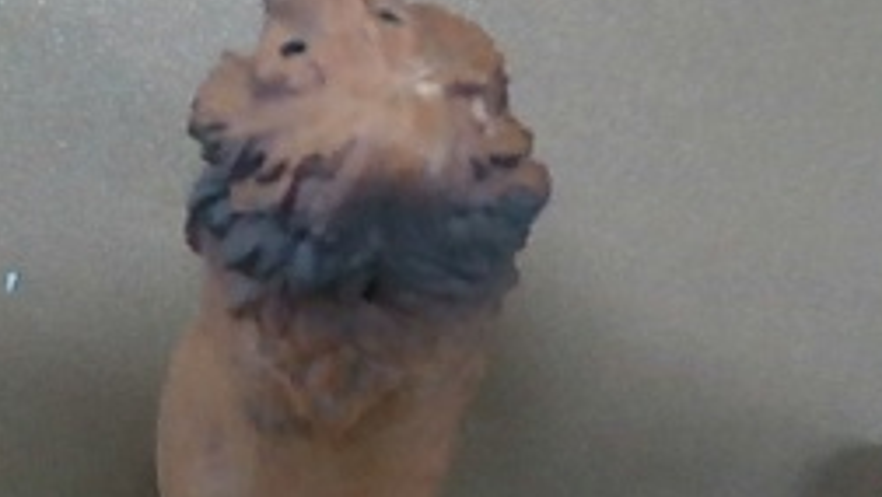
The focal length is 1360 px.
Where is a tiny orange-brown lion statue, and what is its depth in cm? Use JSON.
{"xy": [369, 190], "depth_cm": 10.8}
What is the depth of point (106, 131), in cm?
18.1
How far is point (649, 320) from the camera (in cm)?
18.6
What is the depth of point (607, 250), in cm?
18.5
